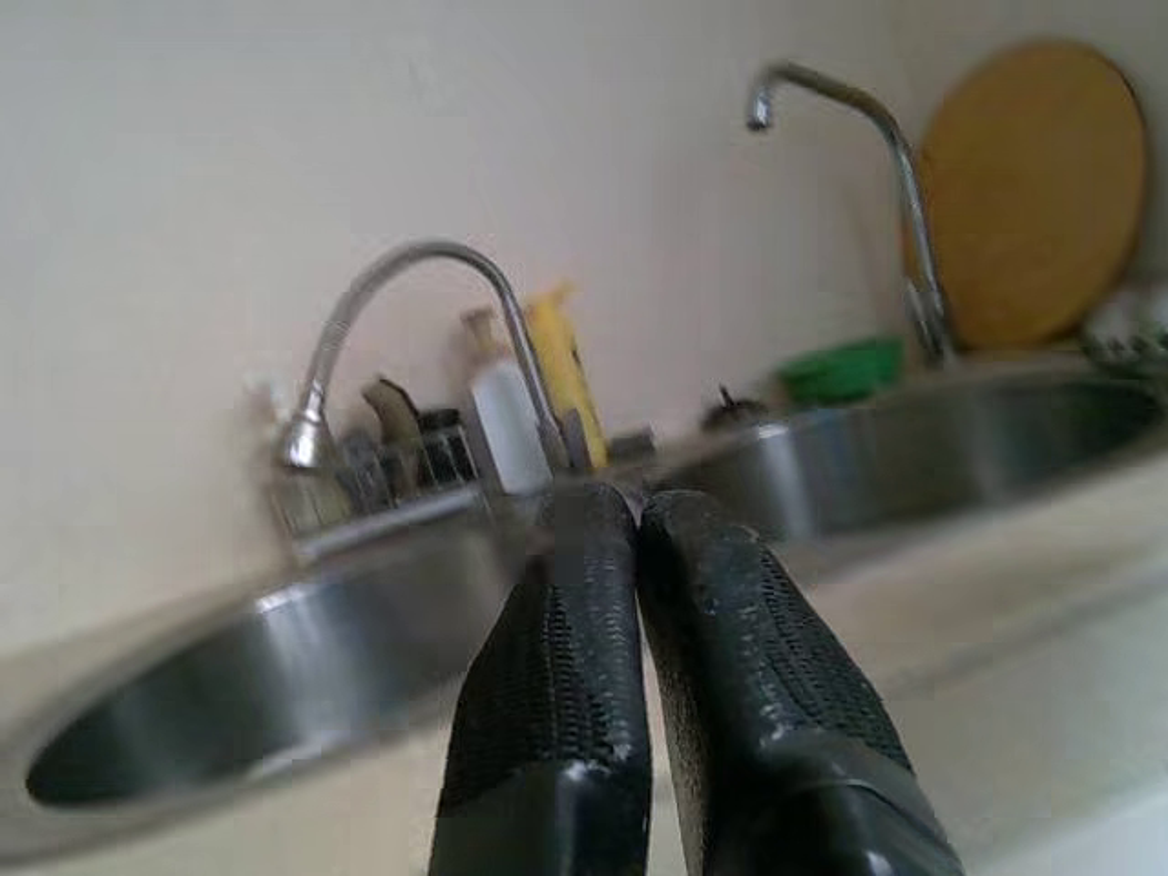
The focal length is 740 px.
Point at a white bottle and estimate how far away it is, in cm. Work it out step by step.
Position in the image: (504, 411)
Opposite edges: (469, 313), (532, 491)
Apparent size = sqrt((532 - 469)^2 + (491 - 313)^2) = 189 px
Actual size: about 19.0 cm
Depth = focal length * actual size / apparent size = 740 * 19.0 / 189 = 74.4 cm
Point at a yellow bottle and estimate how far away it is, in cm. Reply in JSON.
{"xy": [553, 338], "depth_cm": 75.9}
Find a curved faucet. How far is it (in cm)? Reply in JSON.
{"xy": [931, 309], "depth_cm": 80.7}
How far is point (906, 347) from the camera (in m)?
0.84
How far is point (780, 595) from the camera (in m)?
0.07
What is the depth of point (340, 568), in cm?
68.6
